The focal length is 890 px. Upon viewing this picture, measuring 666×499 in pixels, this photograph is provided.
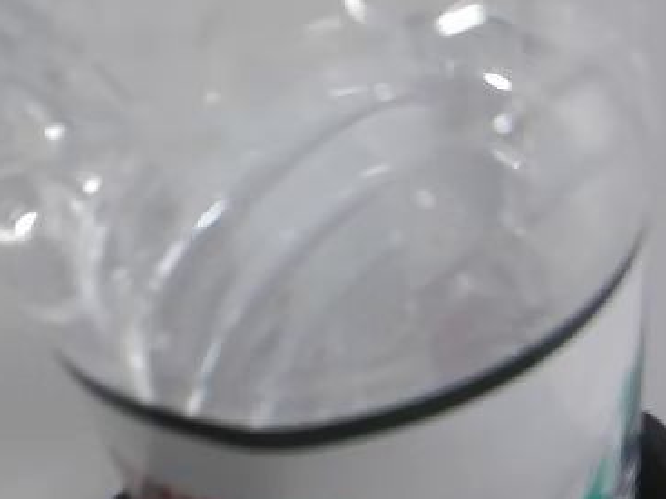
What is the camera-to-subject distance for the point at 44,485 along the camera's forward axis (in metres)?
0.294

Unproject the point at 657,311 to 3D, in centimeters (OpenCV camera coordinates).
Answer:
(12.4, 2.4, 33.1)

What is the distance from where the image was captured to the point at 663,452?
0.098 meters

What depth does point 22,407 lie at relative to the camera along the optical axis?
0.932 feet

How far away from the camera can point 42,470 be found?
0.961 ft

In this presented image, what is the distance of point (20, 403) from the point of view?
0.283 metres

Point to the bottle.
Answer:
[336,242]

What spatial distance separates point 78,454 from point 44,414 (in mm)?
21

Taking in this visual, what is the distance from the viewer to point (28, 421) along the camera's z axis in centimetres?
28.6

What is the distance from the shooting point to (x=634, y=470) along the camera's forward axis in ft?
0.312

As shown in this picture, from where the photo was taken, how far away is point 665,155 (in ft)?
1.123

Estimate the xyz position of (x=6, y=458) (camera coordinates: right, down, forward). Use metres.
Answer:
(-0.098, 0.063, 0.282)
